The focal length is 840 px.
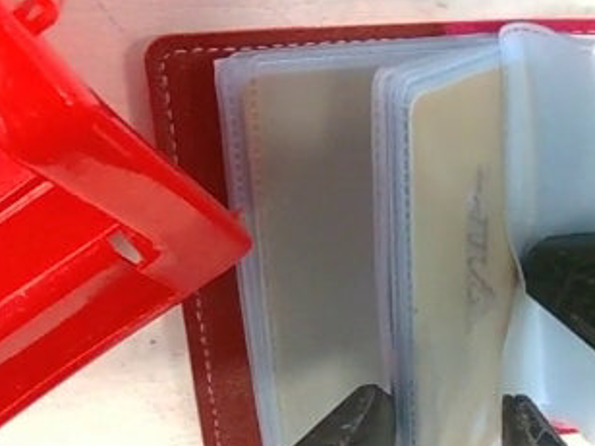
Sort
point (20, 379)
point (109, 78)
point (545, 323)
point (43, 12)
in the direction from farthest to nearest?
1. point (545, 323)
2. point (109, 78)
3. point (20, 379)
4. point (43, 12)

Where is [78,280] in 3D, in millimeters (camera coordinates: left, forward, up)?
(32, 133, -9)

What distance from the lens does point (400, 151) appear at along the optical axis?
0.445ft

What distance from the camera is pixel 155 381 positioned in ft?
0.623

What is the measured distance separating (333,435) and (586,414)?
0.107 meters

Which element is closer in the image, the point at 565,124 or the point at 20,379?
the point at 20,379

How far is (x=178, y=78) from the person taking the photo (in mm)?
170

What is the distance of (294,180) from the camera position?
0.568ft

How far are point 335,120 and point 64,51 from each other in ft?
0.163

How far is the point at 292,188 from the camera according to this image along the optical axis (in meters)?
0.173

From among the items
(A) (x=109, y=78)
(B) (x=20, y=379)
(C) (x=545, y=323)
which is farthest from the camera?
(C) (x=545, y=323)

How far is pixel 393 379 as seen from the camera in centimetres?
14.7

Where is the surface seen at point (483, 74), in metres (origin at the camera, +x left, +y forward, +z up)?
(-0.035, 0.156, 0.028)

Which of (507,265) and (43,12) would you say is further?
(507,265)

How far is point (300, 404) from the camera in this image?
0.613 feet

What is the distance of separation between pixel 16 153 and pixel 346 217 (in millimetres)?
89

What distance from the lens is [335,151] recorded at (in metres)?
0.171

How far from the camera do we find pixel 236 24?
0.169m

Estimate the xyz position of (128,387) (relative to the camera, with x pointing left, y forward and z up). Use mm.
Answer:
(36, 189, -36)

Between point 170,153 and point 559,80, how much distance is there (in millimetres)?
79

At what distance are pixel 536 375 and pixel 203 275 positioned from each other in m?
0.092
